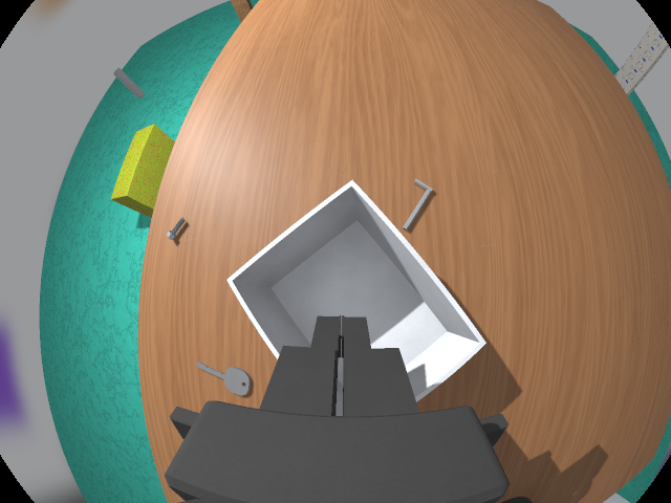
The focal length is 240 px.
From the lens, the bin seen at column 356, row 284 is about 184mm away.
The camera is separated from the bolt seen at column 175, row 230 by 216mm.
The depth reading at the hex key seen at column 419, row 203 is 189mm.
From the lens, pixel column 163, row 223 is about 228mm away.
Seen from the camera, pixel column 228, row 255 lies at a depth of 207mm.
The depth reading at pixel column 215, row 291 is 202mm.
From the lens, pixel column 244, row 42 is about 292mm away.
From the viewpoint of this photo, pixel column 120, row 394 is 1117mm away.
